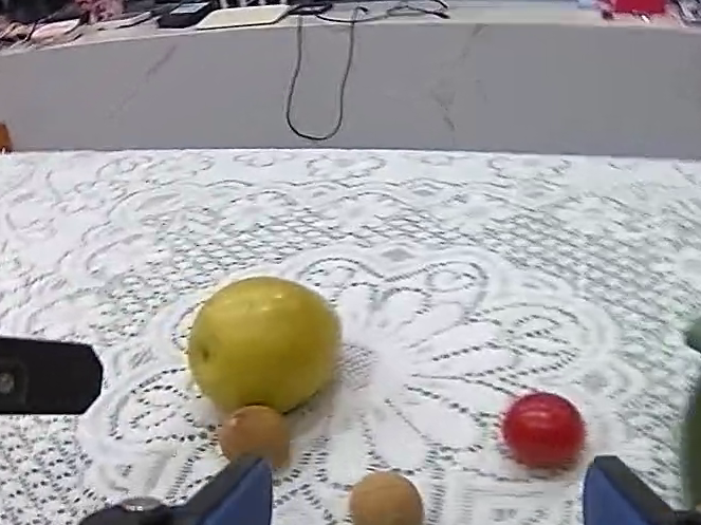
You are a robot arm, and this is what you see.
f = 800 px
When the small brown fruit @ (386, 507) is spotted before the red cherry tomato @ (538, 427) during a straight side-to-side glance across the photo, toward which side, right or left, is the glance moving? right
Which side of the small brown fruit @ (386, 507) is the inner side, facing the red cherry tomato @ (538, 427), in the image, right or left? right
